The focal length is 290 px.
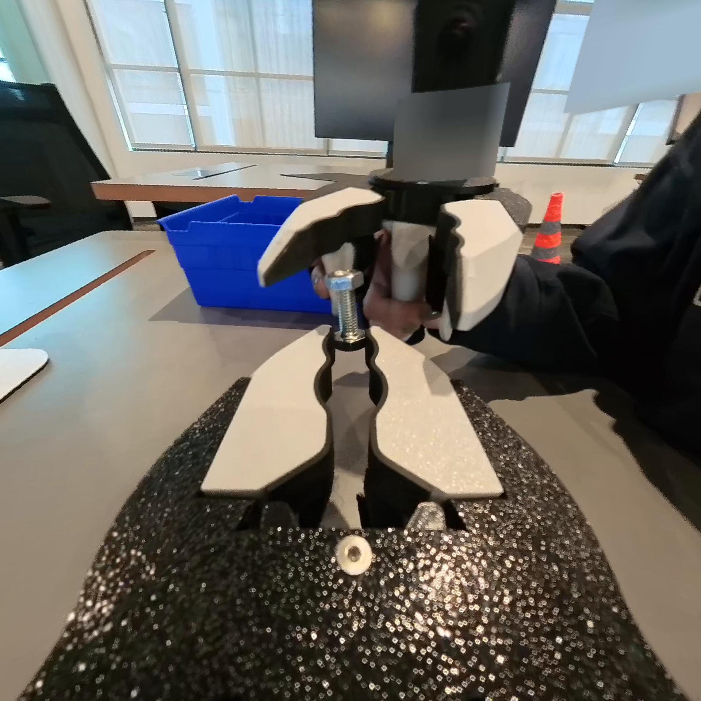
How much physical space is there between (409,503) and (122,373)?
0.29 m

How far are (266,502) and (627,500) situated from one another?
228 mm

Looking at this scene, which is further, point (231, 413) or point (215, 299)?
point (215, 299)

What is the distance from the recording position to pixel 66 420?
21.5cm

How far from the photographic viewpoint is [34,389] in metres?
0.24

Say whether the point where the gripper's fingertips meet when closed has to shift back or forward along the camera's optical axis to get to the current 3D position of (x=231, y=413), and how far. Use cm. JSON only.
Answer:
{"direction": "back", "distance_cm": 6.2}

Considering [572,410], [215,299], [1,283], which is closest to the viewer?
[572,410]

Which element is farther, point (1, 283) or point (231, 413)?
point (1, 283)

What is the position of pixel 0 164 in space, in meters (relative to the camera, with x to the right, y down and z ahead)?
(-1.121, -0.597, 0.943)

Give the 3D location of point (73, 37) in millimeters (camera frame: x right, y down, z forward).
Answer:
(-2628, -2970, 2787)

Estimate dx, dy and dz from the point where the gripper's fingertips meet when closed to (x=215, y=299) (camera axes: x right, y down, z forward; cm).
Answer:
(-16.7, -5.5, 22.2)

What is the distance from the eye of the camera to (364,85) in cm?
217.9

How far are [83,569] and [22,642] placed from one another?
2.6cm

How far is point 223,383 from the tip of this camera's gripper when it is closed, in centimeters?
16.1

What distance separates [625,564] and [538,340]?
0.17 meters

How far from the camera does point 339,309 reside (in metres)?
0.12

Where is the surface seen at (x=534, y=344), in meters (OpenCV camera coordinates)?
(0.166, -0.006, 0.266)

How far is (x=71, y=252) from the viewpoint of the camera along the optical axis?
537mm

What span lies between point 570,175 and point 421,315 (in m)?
4.89

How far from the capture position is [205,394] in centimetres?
24.2

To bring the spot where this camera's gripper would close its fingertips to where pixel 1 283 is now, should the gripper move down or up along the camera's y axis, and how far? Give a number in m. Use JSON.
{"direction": "up", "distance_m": 0.086}

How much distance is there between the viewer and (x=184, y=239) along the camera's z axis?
31.4cm

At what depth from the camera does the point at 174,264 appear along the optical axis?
0.50 metres

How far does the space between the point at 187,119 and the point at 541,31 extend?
3383 mm

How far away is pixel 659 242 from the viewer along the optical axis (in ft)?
0.75

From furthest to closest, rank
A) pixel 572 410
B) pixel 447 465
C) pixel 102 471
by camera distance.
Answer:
pixel 572 410 > pixel 102 471 > pixel 447 465

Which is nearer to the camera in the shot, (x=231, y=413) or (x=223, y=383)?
(x=231, y=413)
